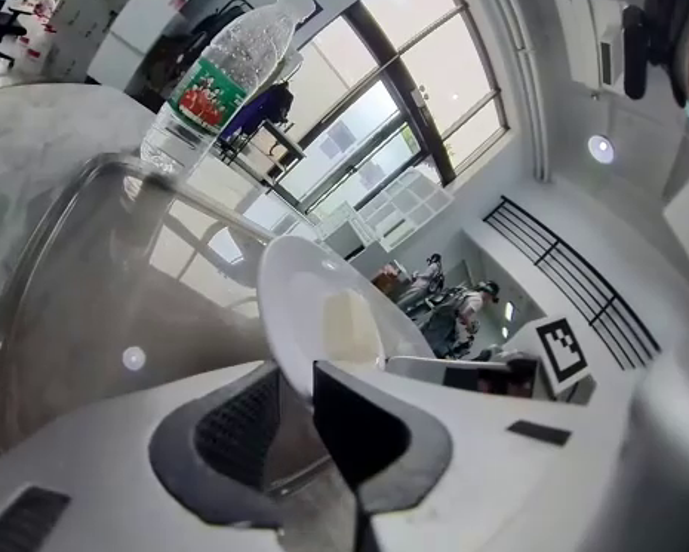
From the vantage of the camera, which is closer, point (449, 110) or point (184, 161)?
point (184, 161)

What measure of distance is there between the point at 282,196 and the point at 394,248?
6.005ft

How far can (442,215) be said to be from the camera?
293.3 cm

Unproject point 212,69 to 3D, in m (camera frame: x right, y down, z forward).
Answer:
(-0.102, -0.172, 0.116)

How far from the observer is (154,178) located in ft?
0.481

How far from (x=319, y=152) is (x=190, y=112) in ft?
10.789

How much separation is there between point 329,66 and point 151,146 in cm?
333.6

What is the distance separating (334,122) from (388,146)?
102.5 cm

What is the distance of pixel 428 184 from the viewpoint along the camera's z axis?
3025 mm

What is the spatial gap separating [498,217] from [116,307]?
5.981 metres

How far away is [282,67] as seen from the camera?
1.653m

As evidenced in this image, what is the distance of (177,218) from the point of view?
15.3cm

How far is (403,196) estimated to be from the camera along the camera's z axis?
10.479ft

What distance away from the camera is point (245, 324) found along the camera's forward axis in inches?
6.35

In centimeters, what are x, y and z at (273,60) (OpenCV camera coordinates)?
(-5.5, -19.5, 13.9)

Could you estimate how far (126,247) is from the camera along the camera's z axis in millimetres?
98

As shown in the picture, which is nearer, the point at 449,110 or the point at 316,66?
the point at 316,66

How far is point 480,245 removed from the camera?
4534 mm

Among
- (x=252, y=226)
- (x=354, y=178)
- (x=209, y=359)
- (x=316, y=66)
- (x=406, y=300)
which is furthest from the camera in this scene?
(x=406, y=300)

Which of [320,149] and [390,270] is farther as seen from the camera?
[390,270]

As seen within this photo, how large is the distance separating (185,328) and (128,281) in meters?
0.045

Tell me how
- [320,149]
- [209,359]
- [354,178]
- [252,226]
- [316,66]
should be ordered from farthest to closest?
1. [354,178]
2. [320,149]
3. [316,66]
4. [252,226]
5. [209,359]

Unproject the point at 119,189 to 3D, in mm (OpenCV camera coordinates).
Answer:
(-168, -62, 107)
